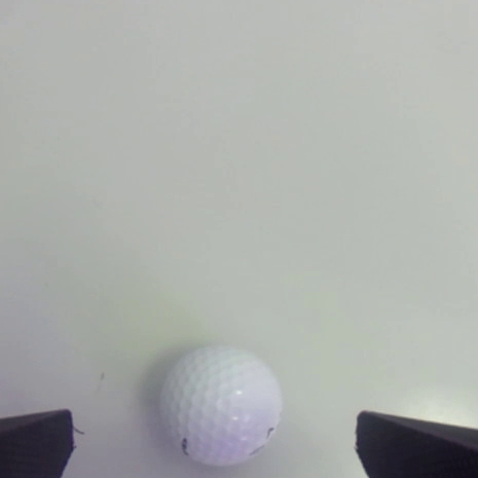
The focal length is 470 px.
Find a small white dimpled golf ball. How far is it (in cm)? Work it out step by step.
Location: (220, 405)
Opposite edges: (163, 377), (273, 432)
Span in pixels = √((273 − 163)² + (432 − 377)²) = 123 px
Actual span ≈ 4.2 cm
Depth = focal length × actual span ÷ span in pixels = 470 × 4.2 ÷ 123 = 16.0 cm
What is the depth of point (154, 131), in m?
0.22
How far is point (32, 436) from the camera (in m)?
0.09
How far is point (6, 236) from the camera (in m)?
0.21
